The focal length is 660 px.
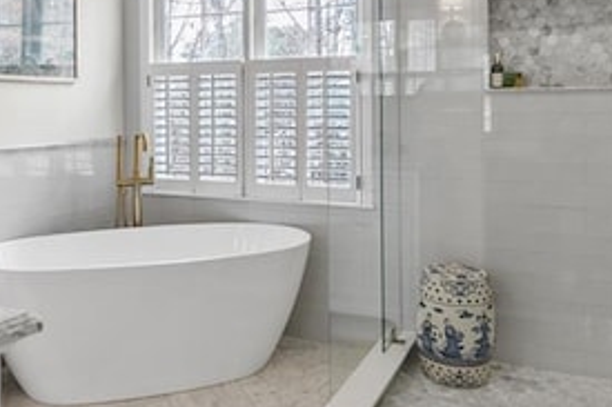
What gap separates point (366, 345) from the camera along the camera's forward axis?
3017 mm

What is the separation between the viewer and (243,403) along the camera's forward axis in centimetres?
280

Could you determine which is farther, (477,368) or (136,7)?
(136,7)

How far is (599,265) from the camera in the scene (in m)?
2.72

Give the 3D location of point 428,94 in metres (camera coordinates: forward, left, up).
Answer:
(2.91, -0.53, 0.49)

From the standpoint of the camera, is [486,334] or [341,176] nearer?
[486,334]

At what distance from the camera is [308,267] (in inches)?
139

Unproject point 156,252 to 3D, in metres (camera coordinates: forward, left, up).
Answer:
(3.47, 0.78, -0.24)

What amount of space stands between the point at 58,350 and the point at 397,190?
1568 mm

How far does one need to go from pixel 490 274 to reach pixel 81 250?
1.93 m

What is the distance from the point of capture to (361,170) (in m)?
3.30

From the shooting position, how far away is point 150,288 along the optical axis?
8.75 ft

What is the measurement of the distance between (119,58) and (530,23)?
7.40 feet

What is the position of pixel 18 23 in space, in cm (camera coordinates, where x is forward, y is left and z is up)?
(300, 137, 86)

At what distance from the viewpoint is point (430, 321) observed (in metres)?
2.86

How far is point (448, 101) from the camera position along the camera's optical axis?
9.45 ft

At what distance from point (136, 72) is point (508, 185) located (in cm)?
216

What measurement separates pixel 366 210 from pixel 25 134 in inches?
66.9

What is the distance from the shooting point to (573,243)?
2762mm

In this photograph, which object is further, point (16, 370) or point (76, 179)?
point (76, 179)

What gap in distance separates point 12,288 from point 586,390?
220 centimetres
